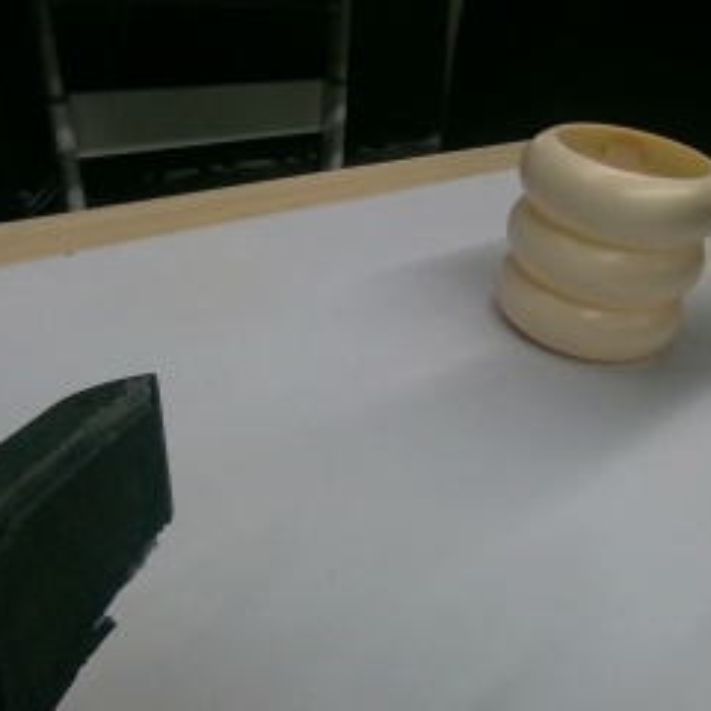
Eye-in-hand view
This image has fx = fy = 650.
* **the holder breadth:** 10 centimeters
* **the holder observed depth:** 29 centimeters
